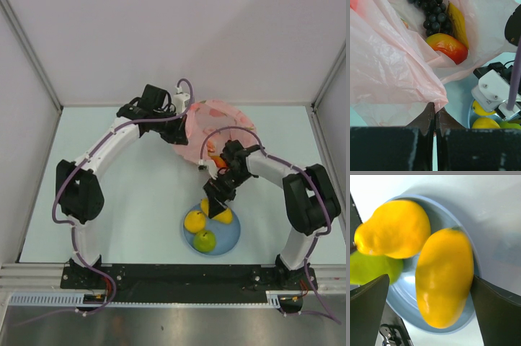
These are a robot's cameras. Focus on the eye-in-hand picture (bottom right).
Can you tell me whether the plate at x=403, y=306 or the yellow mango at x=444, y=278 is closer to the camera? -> The yellow mango is nearer.
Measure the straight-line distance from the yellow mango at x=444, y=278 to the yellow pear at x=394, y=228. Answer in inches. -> Close to 2.6 in.
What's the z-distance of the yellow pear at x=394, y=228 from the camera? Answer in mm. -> I'd say 132 mm.
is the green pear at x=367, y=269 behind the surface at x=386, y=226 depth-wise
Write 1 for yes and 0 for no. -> 1
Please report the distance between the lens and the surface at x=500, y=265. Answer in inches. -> Estimated at 6.0 in.
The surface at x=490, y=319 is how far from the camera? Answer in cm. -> That's 10.0 cm.
